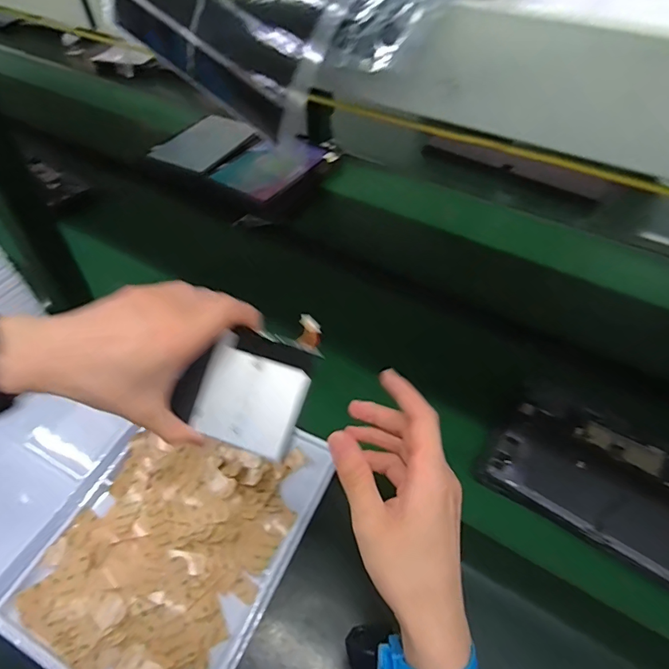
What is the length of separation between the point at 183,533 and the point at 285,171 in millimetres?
739

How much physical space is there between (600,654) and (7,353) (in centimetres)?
54.7

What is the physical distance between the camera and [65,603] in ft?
1.440

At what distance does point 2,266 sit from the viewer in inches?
23.07

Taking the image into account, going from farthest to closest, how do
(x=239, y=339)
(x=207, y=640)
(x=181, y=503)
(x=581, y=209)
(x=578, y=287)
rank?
(x=581, y=209) > (x=578, y=287) > (x=181, y=503) > (x=207, y=640) > (x=239, y=339)

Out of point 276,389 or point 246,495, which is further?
point 246,495

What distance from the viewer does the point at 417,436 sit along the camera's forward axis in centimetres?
30.3

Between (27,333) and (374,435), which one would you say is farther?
(374,435)

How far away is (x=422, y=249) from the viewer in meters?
0.893

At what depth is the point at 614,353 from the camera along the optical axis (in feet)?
2.289

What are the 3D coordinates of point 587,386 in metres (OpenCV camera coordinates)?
(0.358, 0.075, 0.654)

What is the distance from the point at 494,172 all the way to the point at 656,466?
28.30 inches

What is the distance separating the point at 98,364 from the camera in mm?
282

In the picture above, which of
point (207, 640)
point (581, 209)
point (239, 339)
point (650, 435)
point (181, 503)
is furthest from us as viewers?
point (581, 209)

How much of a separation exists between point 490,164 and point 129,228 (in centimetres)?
80.1

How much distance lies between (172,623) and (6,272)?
1.623 feet

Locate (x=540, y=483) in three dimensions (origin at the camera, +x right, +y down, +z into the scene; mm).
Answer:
(239, 174, 529)

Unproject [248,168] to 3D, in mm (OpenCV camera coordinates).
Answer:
(-184, -346, 954)

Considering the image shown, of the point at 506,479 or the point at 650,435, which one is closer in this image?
the point at 506,479

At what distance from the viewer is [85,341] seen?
280 mm

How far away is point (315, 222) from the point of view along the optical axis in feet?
2.815

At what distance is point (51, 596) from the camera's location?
17.48 inches

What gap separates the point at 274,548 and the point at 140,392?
271 mm
